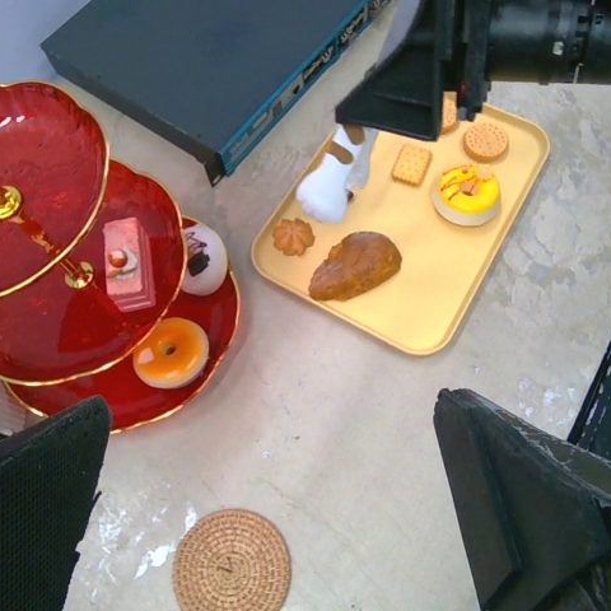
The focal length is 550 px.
Is the pink cake slice narrower than 48mm or not?
=> yep
As the camera sees it, how much left or right, up or down, and forward or back does the pink cake slice at (131, 292) need to travel to get to the glazed donut at (172, 350)? Report lengths in millimetres.
=> 5mm right / 51mm down / 100mm forward
